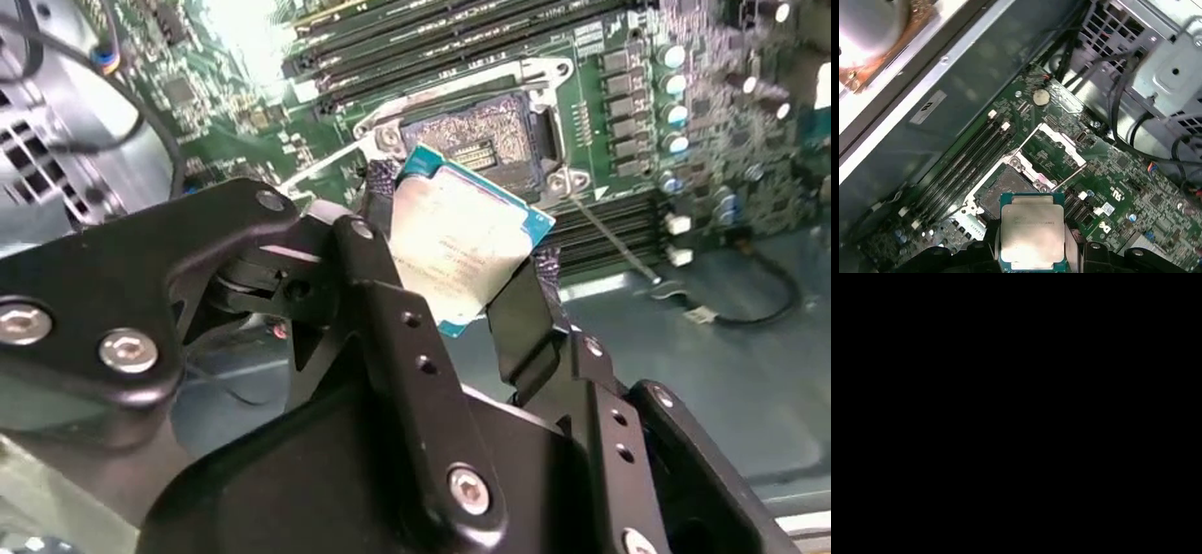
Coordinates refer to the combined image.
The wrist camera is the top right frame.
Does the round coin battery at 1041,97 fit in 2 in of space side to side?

Yep.

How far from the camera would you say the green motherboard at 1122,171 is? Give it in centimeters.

26.5 cm, roughly.

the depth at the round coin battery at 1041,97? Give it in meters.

0.267 m from the camera.

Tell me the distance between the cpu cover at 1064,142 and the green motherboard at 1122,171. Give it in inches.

Roughly 3.0 in in a straight line.

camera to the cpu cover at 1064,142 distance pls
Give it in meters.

It's about 0.268 m away.

